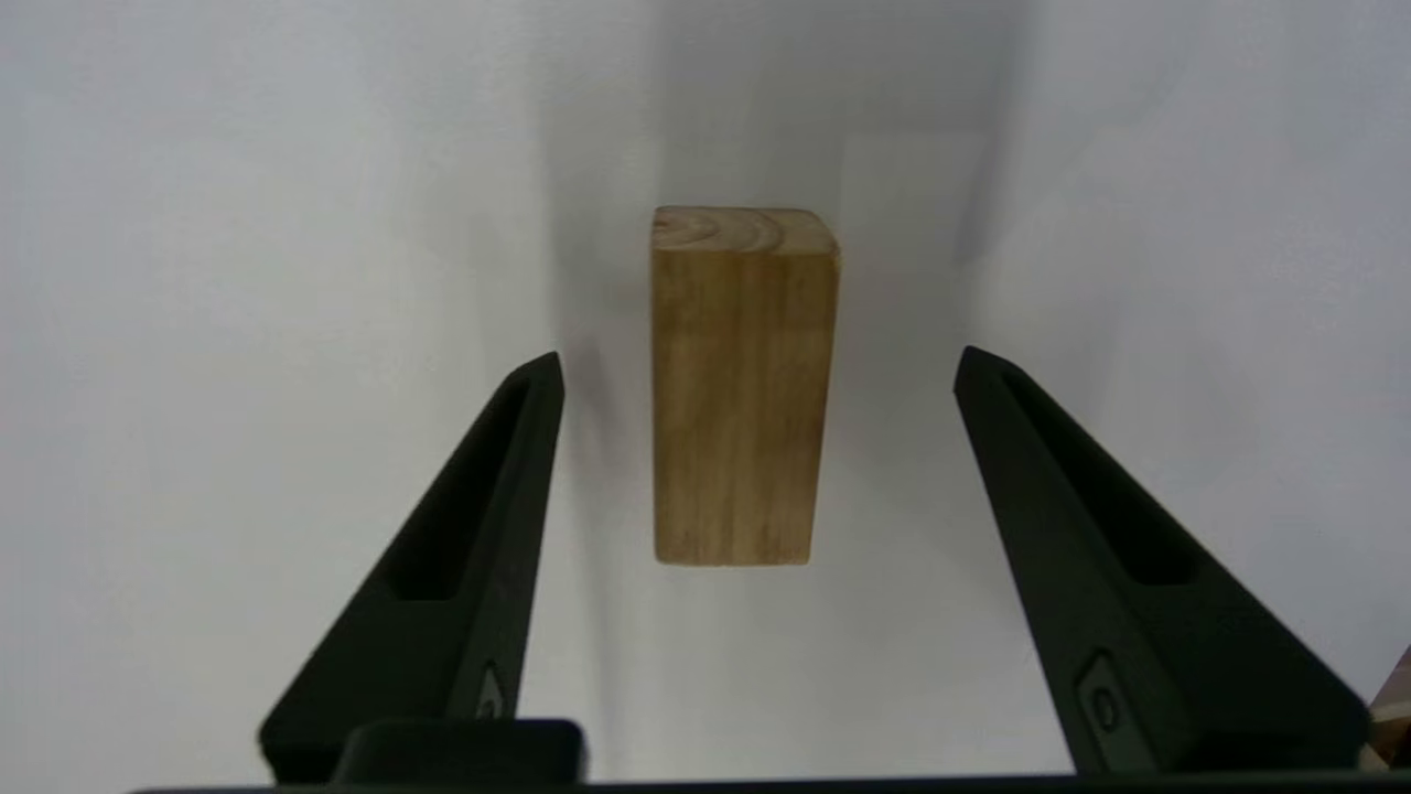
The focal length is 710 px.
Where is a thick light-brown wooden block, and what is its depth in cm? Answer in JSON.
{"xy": [742, 260], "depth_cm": 9.6}
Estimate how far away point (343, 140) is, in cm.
12.3
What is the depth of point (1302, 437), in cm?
15.7
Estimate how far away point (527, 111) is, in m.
0.122
